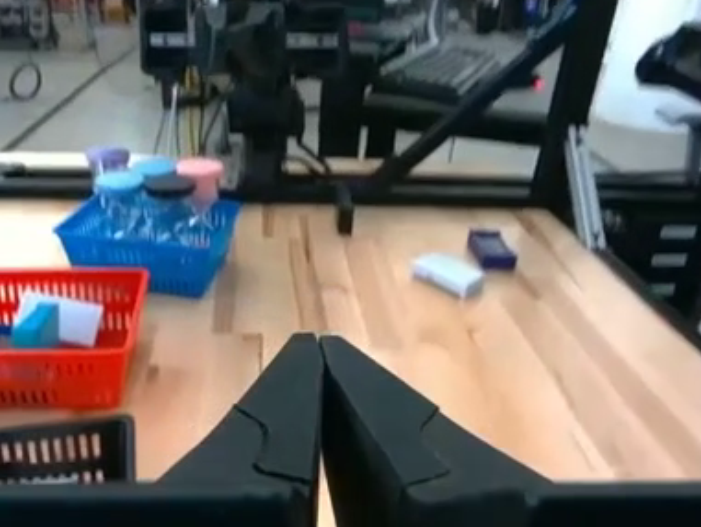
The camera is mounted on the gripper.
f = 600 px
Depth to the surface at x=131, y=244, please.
It's roughly 50.8 centimetres from the lens.
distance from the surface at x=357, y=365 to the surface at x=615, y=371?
Around 45.5 centimetres.
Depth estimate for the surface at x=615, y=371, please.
49.4 centimetres or so.
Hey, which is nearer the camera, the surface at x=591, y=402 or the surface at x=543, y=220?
The nearer one is the surface at x=591, y=402.
